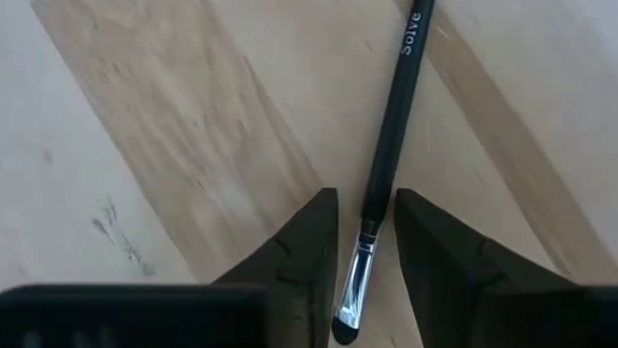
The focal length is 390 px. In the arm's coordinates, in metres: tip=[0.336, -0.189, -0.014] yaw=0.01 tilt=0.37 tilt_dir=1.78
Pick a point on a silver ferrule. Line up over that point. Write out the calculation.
Silver ferrule: pixel (348, 315)
Spot straight below the gripper: (369, 208)
Offset right in the image ≈ -0.006 m
Offset up in the image ≈ -0.029 m
Image right, in the arm's axes = (cos(yaw), sin(yaw)) = (cos(0.01), sin(0.01)) = (1.000, 0.010)
Image up, in the arm's axes = (-sin(yaw), cos(yaw)) = (-0.010, 1.000)
Move = offset right × image right + offset up × image up = -0.006 × (1.000, 0.010) + (-0.029) × (-0.010, 1.000) = (-0.006, -0.029) m
Goal = tip + move = (0.336, -0.189) + (-0.006, -0.029) = (0.330, -0.218) m
Length of the move = √((-0.006)² + (-0.029)²) = 0.030 m
Already lined up (within 0.02 m)? 0.030 ≥ 0.02, so no
